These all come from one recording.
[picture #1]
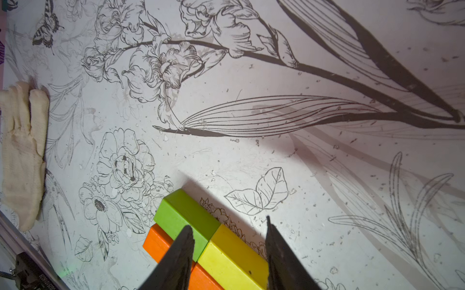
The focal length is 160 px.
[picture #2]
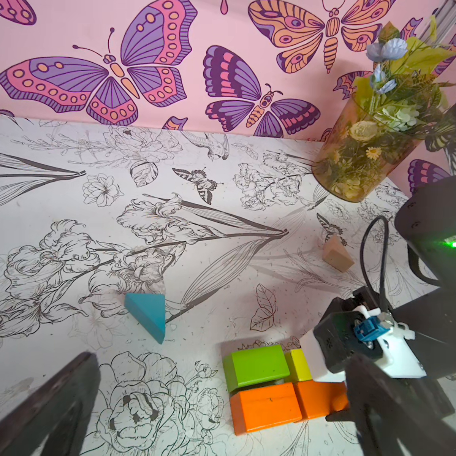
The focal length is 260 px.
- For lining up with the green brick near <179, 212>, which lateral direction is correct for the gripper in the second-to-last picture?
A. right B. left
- B.
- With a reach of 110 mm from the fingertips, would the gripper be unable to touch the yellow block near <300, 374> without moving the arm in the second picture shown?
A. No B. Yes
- B.
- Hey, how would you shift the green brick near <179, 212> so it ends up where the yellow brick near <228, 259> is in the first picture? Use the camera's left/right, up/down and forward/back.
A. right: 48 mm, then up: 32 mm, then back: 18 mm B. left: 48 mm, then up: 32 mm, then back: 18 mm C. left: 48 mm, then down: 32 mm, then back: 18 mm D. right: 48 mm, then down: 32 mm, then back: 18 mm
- D.
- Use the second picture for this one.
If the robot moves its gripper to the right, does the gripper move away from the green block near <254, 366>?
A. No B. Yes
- A.
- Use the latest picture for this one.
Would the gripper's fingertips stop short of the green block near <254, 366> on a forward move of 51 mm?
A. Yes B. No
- A.
